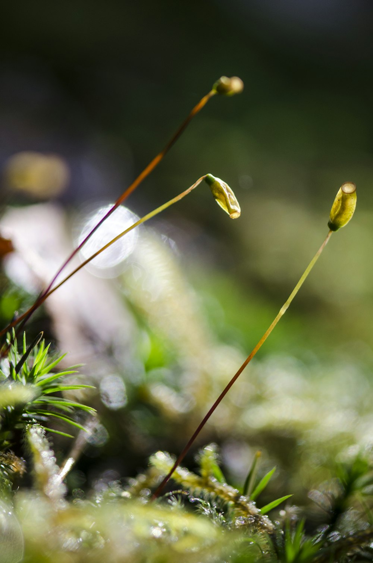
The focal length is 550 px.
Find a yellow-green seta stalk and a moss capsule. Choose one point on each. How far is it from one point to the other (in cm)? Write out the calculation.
Yellow-green seta stalk: at (335, 223), depth ≈ 4.1 cm
Moss capsule: at (223, 196), depth ≈ 4.1 cm
Difference across the image ≈ 0.8 cm
Depth difference = 4.1 − 4.1 = 0.0 cm
Distance = √(difference across the image² + depth difference²) = √(0.8² + 0.0²) = 0.8 cm
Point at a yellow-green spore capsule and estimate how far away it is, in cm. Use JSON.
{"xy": [342, 206], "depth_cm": 4.0}
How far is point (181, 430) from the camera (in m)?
0.06
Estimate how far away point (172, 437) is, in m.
0.06
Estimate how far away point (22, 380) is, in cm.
4.1
